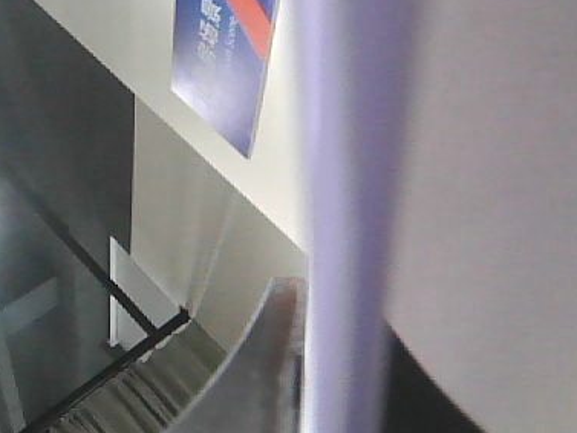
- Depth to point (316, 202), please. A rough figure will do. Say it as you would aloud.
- three inches
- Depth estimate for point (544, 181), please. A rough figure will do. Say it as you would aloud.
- thirteen inches
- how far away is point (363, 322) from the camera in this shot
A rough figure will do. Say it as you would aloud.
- four inches
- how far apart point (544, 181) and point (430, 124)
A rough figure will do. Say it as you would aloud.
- two inches
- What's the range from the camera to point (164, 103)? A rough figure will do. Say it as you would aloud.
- seventy-six inches
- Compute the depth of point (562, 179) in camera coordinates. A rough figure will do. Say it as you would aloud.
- thirteen inches
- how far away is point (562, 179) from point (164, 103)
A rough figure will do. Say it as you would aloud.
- sixty-seven inches
